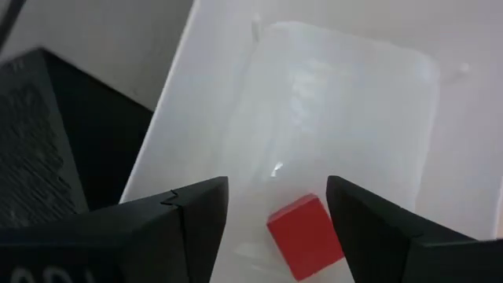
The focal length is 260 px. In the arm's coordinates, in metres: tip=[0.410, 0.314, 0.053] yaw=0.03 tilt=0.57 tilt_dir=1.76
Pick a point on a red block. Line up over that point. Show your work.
Red block: pixel (299, 224)
Where the gripper would land: (278, 191)
Offset right in the image ~ 0.010 m
Offset up in the image ~ -0.016 m
Image right, in the arm's axes = (cos(yaw), sin(yaw)) = (cos(0.03), sin(0.03)) = (1.000, 0.030)
Image up, in the arm's axes = (-sin(yaw), cos(yaw)) = (-0.030, 1.000)
Move = offset right * image right + offset up * image up = 0.010 * (1.000, 0.030) + (-0.016) * (-0.030, 1.000) = (0.010, -0.016) m
New position = tip + move = (0.410, 0.314) + (0.010, -0.016) = (0.420, 0.298) m
Distance to move = sqrt(0.010**2 + (-0.016)**2) = 0.019 m
Lined up to begin with (within 0.02 m)? 0.019 < 0.02, so yes
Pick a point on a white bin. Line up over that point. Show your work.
White bin: pixel (448, 28)
Where the gripper would land: (278, 191)
Offset right in the image ~ 0.107 m
Offset up in the image ~ 0.099 m
Image right, in the arm's axes = (cos(yaw), sin(yaw)) = (cos(0.03), sin(0.03)) = (1.000, 0.030)
Image up, in the arm's axes = (-sin(yaw), cos(yaw)) = (-0.030, 1.000)
Move = offset right * image right + offset up * image up = 0.107 * (1.000, 0.030) + 0.099 * (-0.030, 1.000) = (0.104, 0.102) m
New position = tip + move = (0.410, 0.314) + (0.104, 0.102) = (0.514, 0.416) m
Distance to move = sqrt(0.104**2 + 0.102**2) = 0.146 m
Lined up to begin with (within 0.02 m)? 0.146 >= 0.02, so no
